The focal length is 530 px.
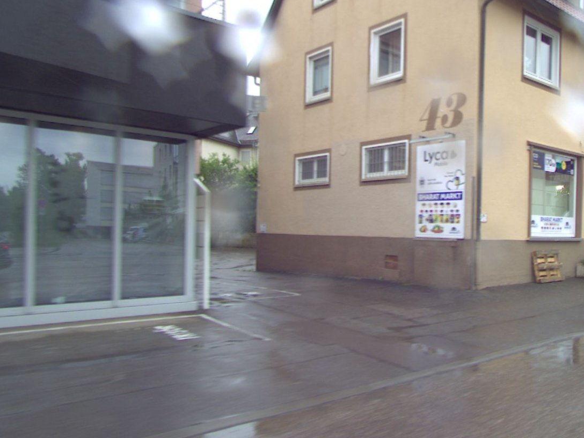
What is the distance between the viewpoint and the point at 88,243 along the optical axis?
28.2 ft

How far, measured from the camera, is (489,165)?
1196cm

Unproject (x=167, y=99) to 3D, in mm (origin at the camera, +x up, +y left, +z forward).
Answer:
(1589, 1681, 7697)

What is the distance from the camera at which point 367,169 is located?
1476cm

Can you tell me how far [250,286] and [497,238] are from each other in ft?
19.4

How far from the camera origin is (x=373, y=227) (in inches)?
567

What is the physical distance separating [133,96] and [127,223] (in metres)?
2.24

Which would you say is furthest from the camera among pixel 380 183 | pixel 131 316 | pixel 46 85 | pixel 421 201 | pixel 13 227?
pixel 380 183

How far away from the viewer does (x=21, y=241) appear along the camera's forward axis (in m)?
8.04

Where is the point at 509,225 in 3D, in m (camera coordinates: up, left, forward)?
(-0.14, -5.31, 12.43)

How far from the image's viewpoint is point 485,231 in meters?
11.9

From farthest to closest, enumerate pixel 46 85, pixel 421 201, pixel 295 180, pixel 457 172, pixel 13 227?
pixel 295 180
pixel 421 201
pixel 457 172
pixel 13 227
pixel 46 85

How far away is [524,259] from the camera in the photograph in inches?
504

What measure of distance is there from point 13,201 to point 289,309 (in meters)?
4.41

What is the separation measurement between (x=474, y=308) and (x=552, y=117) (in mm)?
6824

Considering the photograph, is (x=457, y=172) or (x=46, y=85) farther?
(x=457, y=172)

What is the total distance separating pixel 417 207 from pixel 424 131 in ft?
5.99

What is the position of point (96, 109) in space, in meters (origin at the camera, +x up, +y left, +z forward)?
(1.57, 2.88, 8.46)

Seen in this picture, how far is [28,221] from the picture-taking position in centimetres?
795

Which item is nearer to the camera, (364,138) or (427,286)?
(427,286)

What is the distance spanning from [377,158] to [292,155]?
4.07m

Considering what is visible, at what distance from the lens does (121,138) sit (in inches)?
342
